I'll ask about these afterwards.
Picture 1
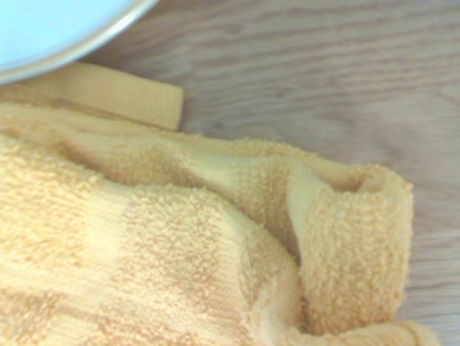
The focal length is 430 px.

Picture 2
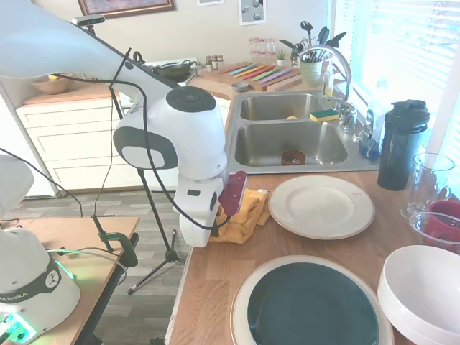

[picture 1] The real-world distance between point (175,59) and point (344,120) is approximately 7 cm.
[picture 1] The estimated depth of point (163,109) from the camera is 16 cm.
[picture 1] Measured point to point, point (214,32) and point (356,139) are 7 cm apart.
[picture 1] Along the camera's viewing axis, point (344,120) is 16 cm out.
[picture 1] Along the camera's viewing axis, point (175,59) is 17 cm out.
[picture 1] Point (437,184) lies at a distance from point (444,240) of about 2 cm.
